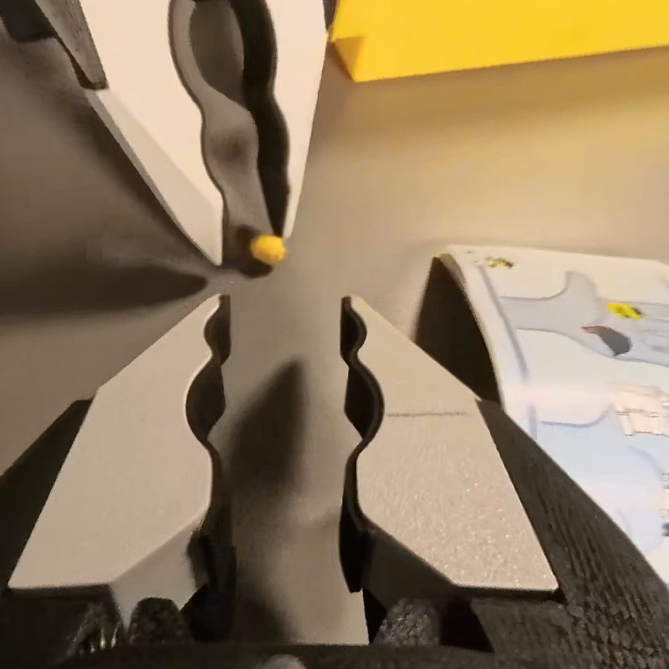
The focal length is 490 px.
lens-to-spot at pixel (183, 227) distance - 150 millimeters
the spot at pixel (319, 490)/the spot at pixel (499, 583) farther from lens - the spot at pixel (319, 490)
depth difference (the spot at pixel (657, 402) farther than the spot at pixel (628, 613)) - 79 millimeters
